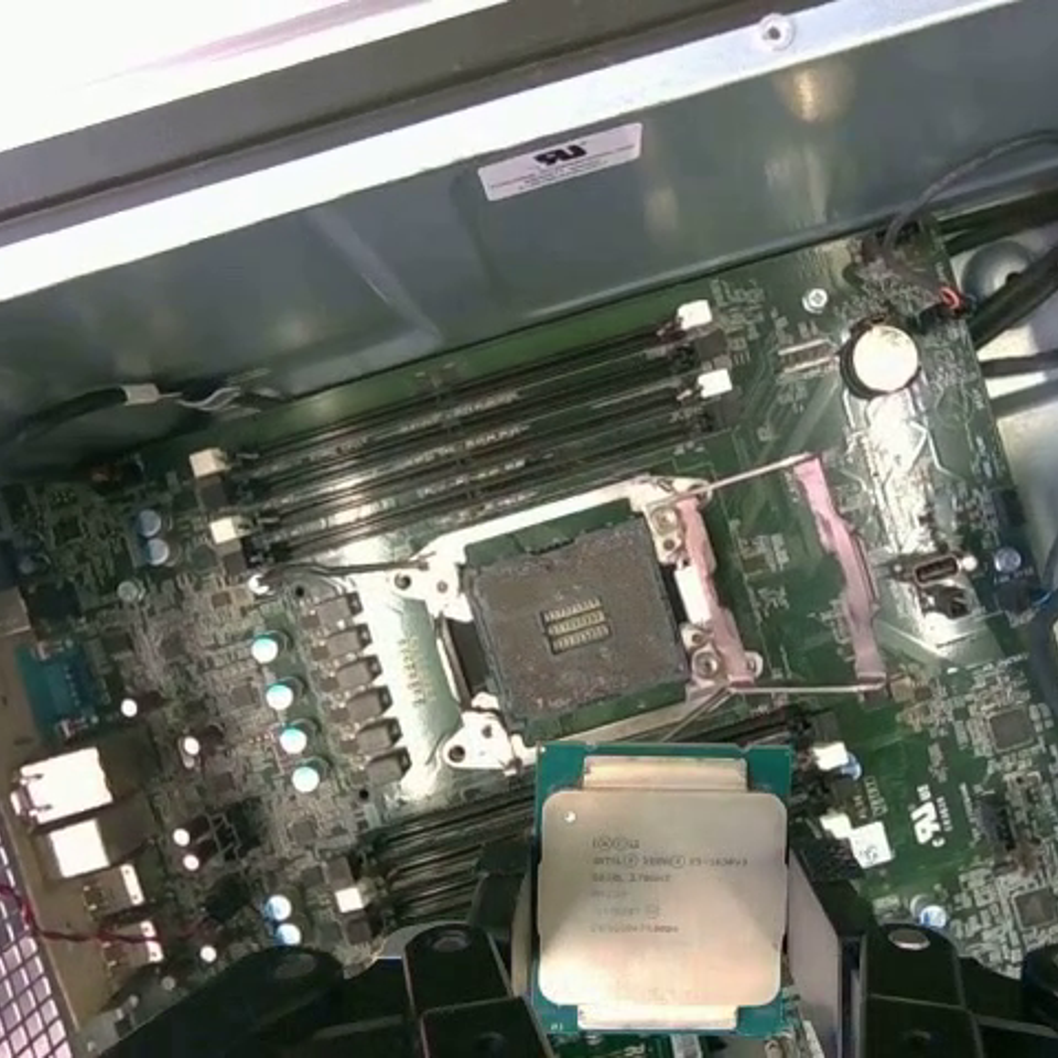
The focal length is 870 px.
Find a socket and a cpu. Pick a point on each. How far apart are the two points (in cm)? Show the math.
Socket: at (571, 629), depth ≈ 27.1 cm
Cpu: at (657, 893), depth ≈ 14.6 cm
Difference across the image ≈ 3.8 cm
Depth difference = 27.1 - 14.6 = 12.5 cm
Distance = √(difference across the image² + depth difference²) = √(3.8² + 12.5²) = 13.1 cm
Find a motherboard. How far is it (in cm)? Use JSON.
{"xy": [966, 730], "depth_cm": 27.7}
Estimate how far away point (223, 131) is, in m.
0.118
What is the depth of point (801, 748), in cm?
26.4
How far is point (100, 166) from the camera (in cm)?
11.8
